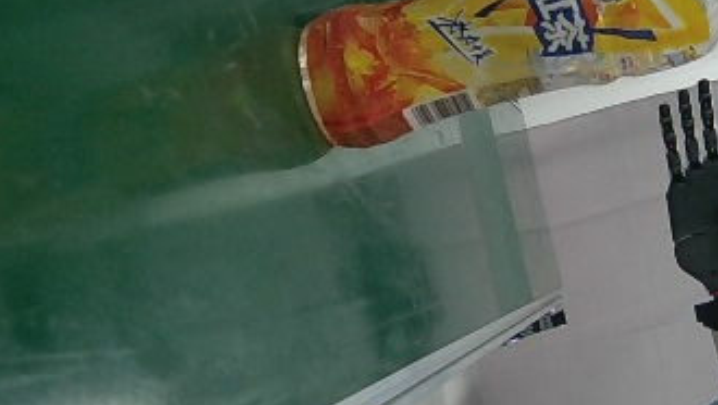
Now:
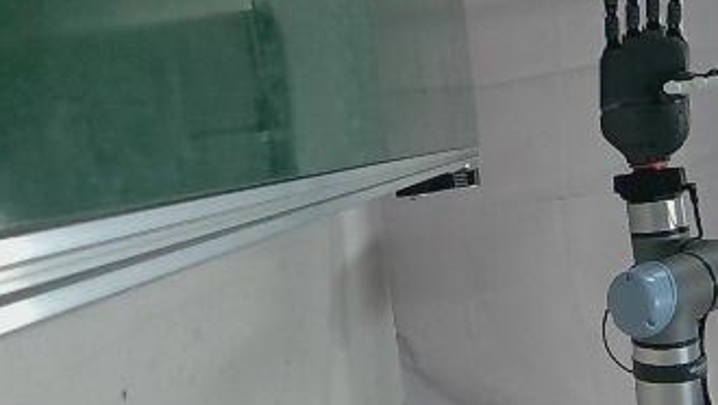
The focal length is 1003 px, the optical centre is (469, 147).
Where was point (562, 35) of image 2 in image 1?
[630, 169]
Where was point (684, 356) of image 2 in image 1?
out of view
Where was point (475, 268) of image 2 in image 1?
out of view
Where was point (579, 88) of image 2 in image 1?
[653, 217]
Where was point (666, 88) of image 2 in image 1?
out of view
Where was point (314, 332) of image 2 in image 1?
out of view
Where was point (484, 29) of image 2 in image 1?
[554, 171]
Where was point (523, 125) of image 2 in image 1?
[602, 259]
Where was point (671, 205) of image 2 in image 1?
out of view
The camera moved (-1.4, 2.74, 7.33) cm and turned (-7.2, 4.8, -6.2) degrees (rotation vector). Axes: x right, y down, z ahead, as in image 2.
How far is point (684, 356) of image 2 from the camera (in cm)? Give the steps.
Same point in image 1: out of view, so can't triangulate
Estimated depth ≈ 110.6 cm
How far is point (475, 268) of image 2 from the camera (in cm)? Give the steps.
Same point in image 1: out of view, so can't triangulate
Estimated depth ≈ 159.9 cm
